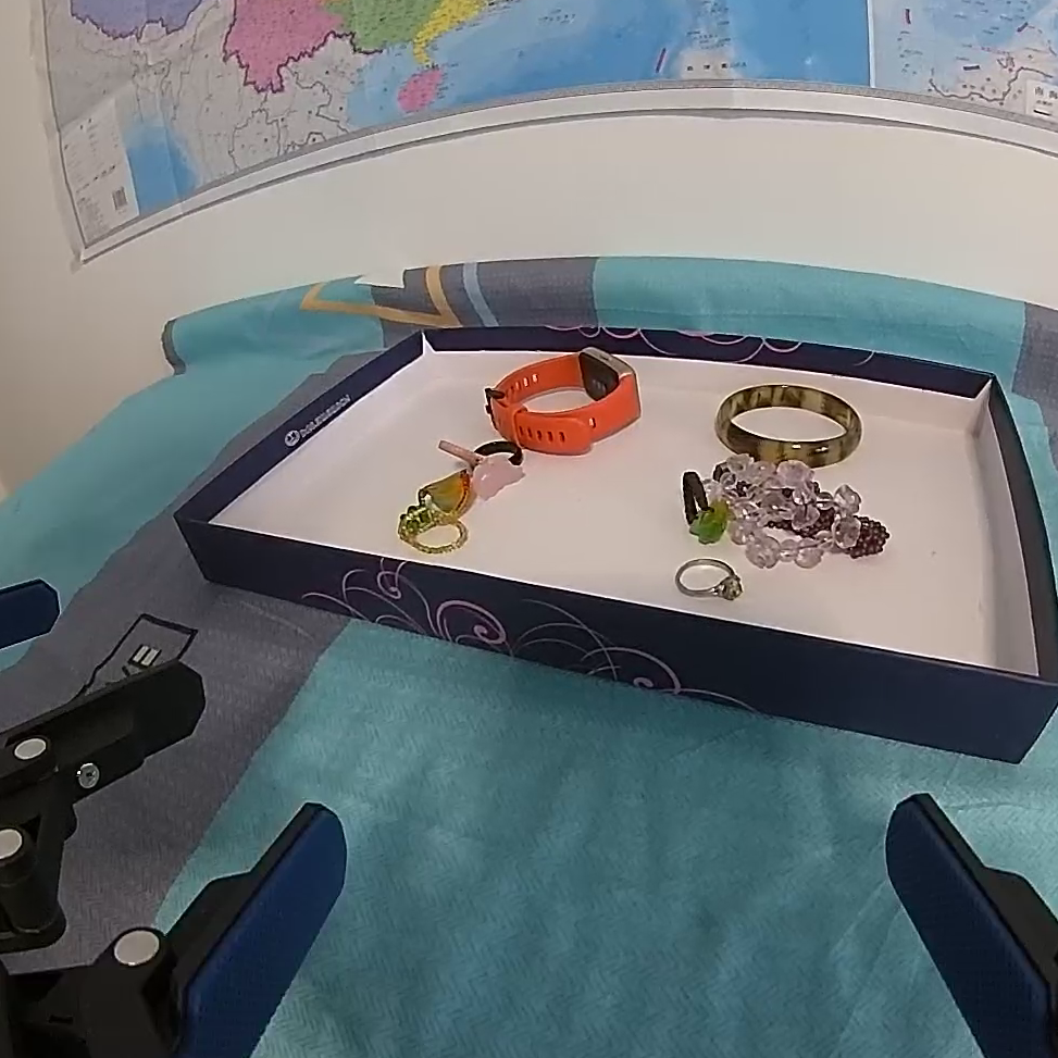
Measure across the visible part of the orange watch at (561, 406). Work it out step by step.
Actual span ≈ 6.3 cm
Endpoints: (492, 424), (636, 388)
Span in the image = sqrt((636 - 492)^2 + (424 - 388)^2) = 148 px
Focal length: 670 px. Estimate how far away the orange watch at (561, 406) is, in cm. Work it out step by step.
Distance from the camera = focal length * actual span / span in the image = 670 * 6.3 / 148 = 28.5 cm
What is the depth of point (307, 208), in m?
0.399
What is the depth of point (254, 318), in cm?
45.2
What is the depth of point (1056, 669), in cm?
13.2
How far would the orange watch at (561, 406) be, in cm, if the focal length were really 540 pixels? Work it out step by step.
Distance from the camera = focal length * actual span / span in the image = 540 * 6.3 / 148 = 23.0 cm
